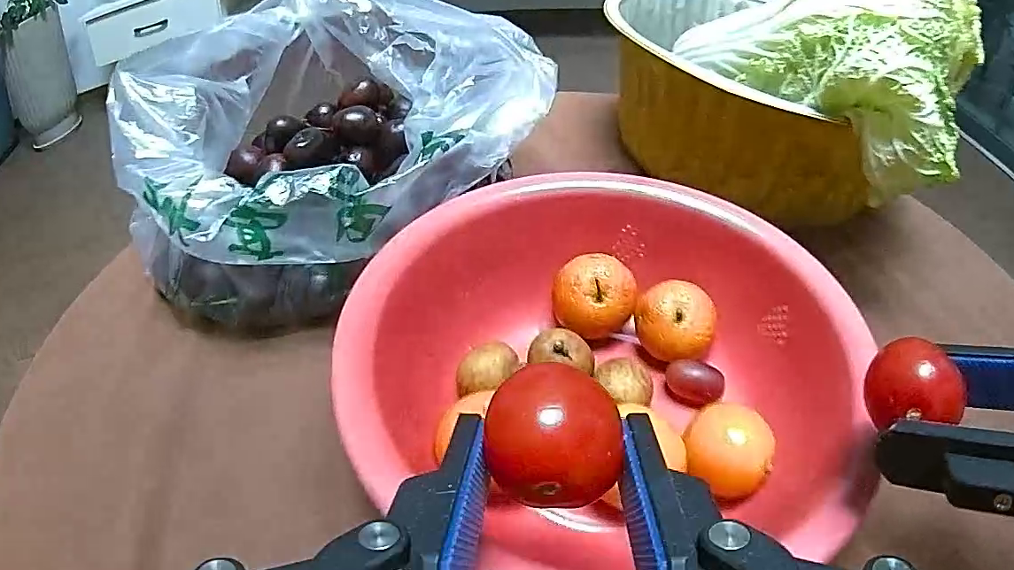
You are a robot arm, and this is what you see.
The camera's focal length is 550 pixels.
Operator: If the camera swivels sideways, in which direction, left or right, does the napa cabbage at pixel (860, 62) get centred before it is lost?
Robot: right
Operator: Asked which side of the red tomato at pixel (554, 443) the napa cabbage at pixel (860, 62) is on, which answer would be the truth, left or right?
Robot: right
